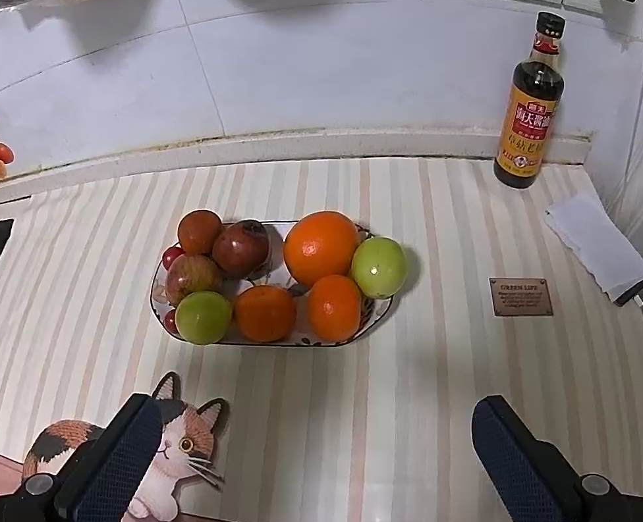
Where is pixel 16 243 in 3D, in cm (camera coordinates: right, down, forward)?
(-54.1, -4.1, 57.6)

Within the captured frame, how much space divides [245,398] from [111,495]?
1.100 feet

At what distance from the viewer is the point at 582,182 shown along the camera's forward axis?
1.699ft

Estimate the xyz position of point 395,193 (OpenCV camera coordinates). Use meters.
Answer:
(0.098, -0.090, 0.532)

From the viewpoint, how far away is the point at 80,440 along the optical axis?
37.9cm

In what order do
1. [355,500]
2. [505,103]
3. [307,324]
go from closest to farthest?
[355,500], [307,324], [505,103]

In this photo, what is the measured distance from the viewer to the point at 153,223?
0.55m

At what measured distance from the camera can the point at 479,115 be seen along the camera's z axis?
51.3 cm

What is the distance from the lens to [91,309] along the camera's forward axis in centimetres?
48.0

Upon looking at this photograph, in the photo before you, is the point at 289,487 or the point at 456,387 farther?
the point at 456,387

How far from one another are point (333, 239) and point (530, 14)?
362mm

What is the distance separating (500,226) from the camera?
486 mm

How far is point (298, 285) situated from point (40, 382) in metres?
0.37

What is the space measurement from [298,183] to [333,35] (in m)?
0.21

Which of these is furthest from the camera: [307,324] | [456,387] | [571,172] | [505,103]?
[571,172]

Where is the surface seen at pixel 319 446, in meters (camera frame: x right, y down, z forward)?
(-0.002, 0.177, 0.362)

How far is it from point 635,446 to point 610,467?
43mm

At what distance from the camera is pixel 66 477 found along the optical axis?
68mm

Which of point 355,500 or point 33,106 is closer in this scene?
point 355,500

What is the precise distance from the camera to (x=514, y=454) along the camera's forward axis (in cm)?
8.3

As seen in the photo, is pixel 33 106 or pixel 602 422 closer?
pixel 602 422

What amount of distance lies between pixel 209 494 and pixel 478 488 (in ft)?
0.86

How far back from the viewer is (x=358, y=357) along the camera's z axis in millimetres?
410
